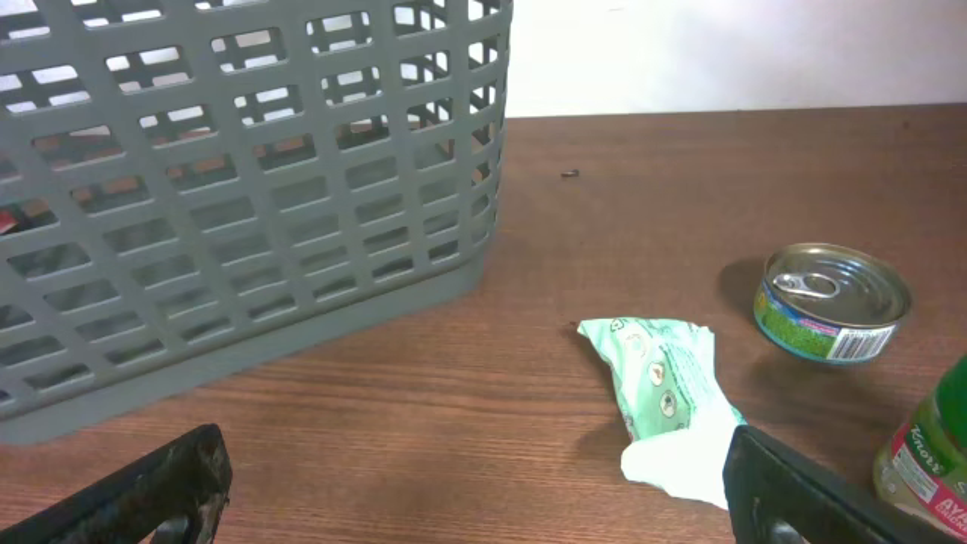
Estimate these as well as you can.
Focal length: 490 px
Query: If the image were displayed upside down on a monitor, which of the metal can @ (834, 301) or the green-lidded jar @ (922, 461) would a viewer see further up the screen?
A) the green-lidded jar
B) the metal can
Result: A
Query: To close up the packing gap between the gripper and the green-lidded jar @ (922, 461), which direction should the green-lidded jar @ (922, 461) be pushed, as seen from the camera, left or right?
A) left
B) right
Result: A
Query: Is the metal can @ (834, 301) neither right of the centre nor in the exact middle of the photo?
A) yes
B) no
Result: B
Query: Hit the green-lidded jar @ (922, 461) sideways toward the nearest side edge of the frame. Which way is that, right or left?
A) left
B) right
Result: B
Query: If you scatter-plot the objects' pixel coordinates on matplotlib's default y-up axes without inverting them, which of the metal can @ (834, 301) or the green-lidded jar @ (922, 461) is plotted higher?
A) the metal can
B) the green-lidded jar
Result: B
